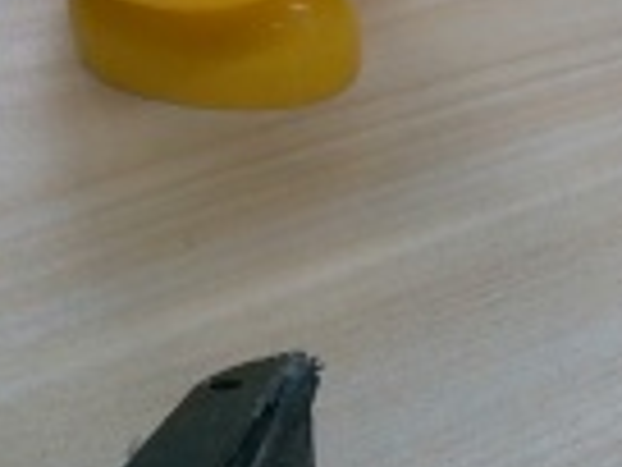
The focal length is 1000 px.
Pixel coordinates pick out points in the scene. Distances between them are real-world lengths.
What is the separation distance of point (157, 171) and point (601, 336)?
3.08 inches

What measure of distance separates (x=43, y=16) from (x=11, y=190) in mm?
44

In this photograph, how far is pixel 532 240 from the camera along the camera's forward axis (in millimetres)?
164

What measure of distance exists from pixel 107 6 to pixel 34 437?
0.076m

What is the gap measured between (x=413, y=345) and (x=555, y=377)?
2.2 centimetres

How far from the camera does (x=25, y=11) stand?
0.204 meters

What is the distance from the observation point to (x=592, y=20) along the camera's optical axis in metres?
0.203

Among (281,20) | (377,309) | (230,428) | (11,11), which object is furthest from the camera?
(11,11)

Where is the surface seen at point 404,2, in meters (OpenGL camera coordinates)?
(0.020, 0.046, -0.206)

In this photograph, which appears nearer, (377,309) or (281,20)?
(377,309)

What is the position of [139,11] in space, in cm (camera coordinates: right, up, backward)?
(-2.7, 3.6, -17.9)

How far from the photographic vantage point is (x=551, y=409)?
0.143 metres

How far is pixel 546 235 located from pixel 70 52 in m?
0.093

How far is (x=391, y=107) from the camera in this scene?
0.186 meters

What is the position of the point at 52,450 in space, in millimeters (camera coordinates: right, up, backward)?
(-34, -30, -142)

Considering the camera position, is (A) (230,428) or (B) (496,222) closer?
(A) (230,428)

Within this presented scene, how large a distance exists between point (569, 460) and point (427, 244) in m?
0.044

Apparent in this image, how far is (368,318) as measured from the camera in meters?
0.155

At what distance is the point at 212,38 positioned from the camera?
180mm

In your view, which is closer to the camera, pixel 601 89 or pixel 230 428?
pixel 230 428

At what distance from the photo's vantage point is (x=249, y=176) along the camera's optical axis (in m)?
0.175

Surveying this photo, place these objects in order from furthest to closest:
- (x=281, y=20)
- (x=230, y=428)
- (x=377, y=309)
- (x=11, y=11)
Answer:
1. (x=11, y=11)
2. (x=281, y=20)
3. (x=377, y=309)
4. (x=230, y=428)

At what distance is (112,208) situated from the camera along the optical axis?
17.1 centimetres
